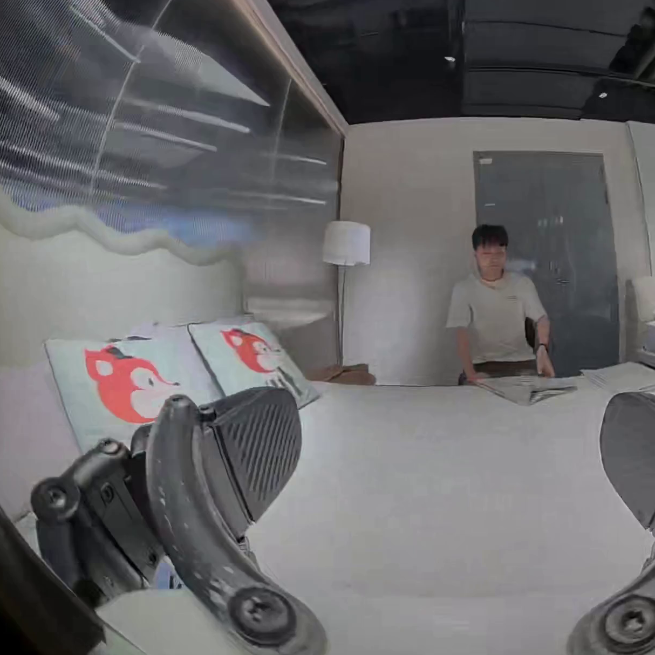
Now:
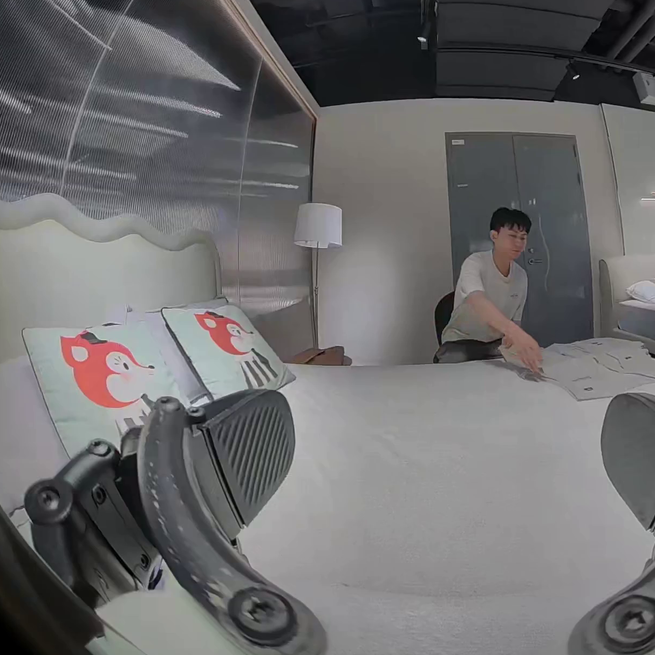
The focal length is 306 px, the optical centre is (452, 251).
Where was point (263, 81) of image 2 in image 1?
[292, 98]
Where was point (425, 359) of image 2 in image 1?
[449, 379]
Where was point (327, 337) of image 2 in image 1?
[351, 354]
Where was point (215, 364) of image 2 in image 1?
[240, 381]
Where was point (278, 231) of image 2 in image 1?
[306, 248]
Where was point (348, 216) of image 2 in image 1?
[376, 235]
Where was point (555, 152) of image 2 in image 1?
[583, 171]
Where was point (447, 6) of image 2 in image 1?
[474, 25]
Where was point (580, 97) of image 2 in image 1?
[607, 114]
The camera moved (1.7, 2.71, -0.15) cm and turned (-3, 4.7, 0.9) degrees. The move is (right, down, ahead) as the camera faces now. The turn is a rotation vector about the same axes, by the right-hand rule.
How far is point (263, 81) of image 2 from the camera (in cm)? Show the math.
Same point in image 1: (292, 98)
Lens distortion: too large to triangulate
Estimated depth ≈ 178.1 cm
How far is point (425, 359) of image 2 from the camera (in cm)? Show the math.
Same point in image 1: (449, 379)
Lens distortion: too large to triangulate
Estimated depth ≈ 273.8 cm
